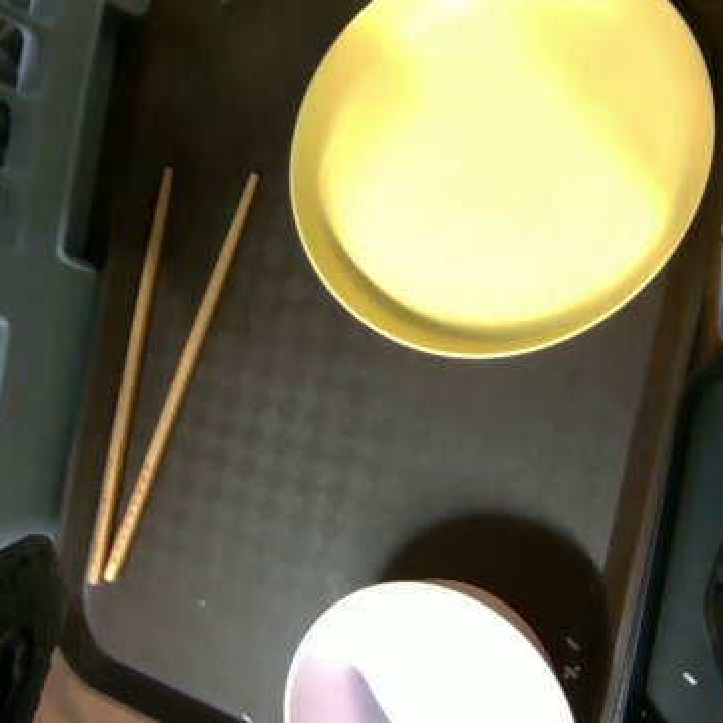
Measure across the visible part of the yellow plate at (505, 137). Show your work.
Real size ≈ 18.5 cm
Edge pixels: (292, 178), (705, 178)
Size in pixels = 705 - 292 = 413 px
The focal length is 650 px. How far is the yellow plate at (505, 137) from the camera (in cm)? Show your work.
Depth = focal length · real size / size in pixels = 650 · 18.5 / 413 = 29.1 cm
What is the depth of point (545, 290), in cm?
29.0
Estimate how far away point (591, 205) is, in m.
0.285
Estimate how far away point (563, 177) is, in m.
0.290
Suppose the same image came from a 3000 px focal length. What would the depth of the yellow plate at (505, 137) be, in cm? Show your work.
Depth = focal length · real size / size in pixels = 3000 · 18.5 / 413 = 134.4 cm
